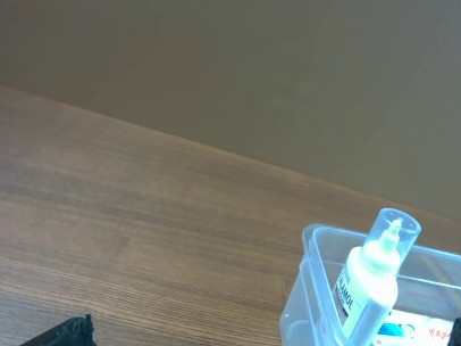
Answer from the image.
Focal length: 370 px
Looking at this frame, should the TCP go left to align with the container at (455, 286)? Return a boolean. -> false
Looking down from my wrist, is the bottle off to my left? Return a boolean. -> false
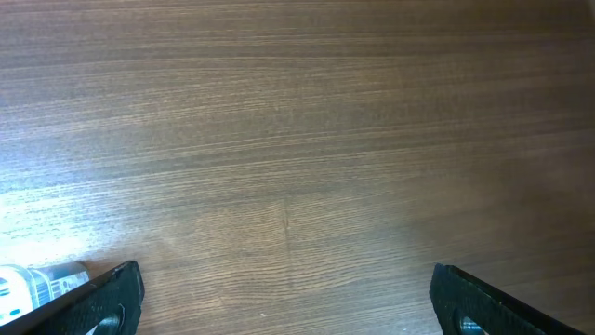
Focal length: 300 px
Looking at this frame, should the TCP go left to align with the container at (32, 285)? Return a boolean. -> true
